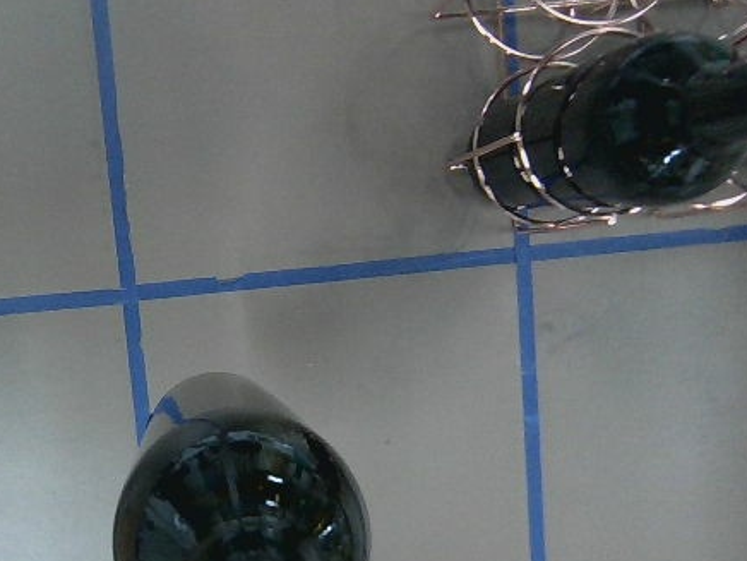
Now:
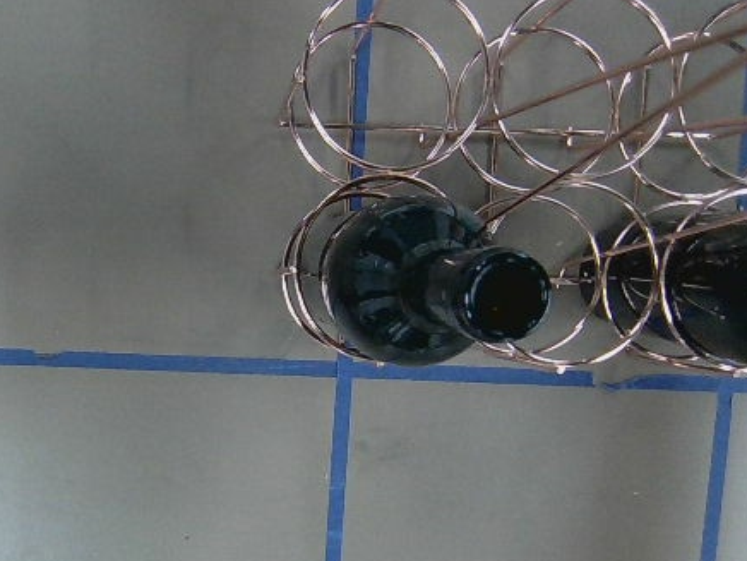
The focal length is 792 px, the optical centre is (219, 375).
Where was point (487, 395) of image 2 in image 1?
[665, 260]
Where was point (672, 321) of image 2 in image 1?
out of view
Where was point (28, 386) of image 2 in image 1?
[213, 314]
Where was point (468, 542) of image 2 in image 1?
[663, 409]
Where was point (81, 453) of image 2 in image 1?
[273, 374]
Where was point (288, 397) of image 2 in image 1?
[470, 289]
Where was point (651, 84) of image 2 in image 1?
out of view
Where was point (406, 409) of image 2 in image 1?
[588, 284]
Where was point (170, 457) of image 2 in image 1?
[361, 365]
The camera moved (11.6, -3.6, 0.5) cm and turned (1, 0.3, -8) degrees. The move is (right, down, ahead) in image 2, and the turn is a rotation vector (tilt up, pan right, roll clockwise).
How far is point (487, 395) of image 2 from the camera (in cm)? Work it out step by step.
In image 1: (665, 260)
Lens distortion: small
Without the rotation = (665, 260) rotated by (-1, -0.3, 8) degrees = (669, 337)
Disparity in x = 669 − 487 = 182 px
Pixels from centre = 669 − 219 = 450 px
Depth = (focal length × move right − pixels from centre × move ahead) / disparity = (792 × 11.6 − 450 × 0.5) / 182 = (9187.2 − 225) / 182 = 8962.2 / 182 = 49.2 cm
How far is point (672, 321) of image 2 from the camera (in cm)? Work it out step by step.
In image 1: out of view, so can't triangulate
Depth ≈ 37.6 cm
